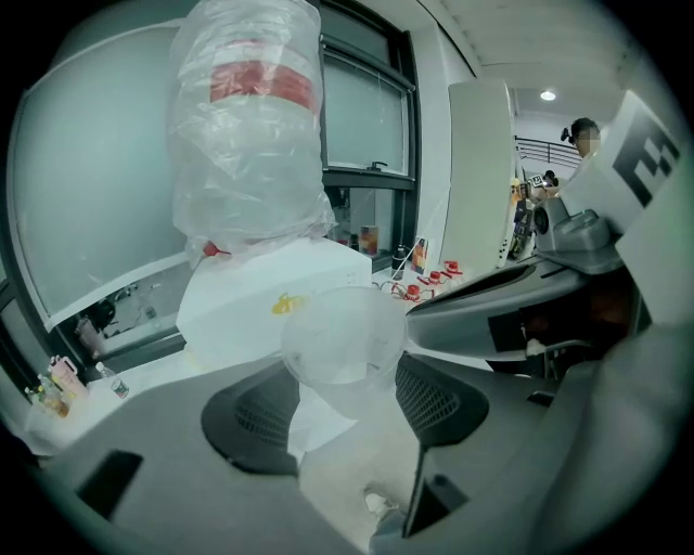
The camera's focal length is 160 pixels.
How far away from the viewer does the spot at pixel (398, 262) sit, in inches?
Roughly 42.8 inches from the viewpoint.
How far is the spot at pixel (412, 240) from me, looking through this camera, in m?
About 1.376 metres from the camera.
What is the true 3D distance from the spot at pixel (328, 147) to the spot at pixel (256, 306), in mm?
It's about 891 millimetres.
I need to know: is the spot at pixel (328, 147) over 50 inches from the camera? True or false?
false
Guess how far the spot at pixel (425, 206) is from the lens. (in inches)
The depth is 47.3 inches.
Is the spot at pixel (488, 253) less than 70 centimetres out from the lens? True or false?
false
